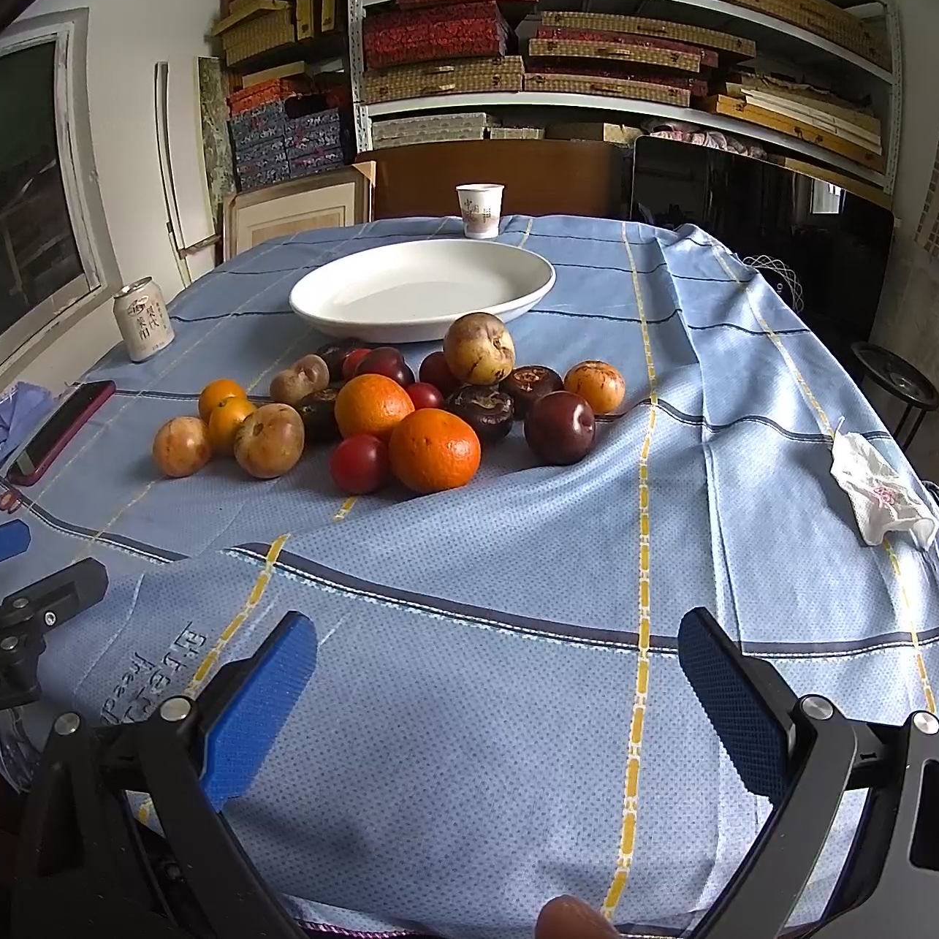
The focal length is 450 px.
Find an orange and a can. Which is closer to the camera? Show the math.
Orange: pixel (433, 452), depth ≈ 21.5 cm
Can: pixel (141, 313), depth ≈ 36.0 cm
Comparison: 21.5 < 36.0
Closer to the camera: orange
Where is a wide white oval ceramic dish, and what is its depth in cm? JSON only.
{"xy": [401, 291], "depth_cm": 44.1}
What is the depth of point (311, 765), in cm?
11.8
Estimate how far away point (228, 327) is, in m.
0.43
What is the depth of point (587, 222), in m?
0.68
